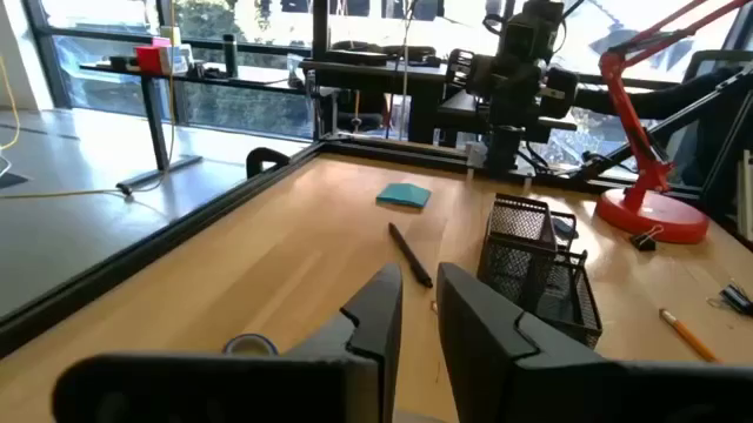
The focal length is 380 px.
Should the camera pan right to bring the orange pencil @ (667, 317) to the centre of the shot? Format: JSON
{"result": "yes"}

To widen the gap between the black pen @ (419, 272) and the orange pencil @ (667, 317), which way in the picture should the black pen @ (419, 272) be slid, right or left? Format: JSON
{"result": "left"}

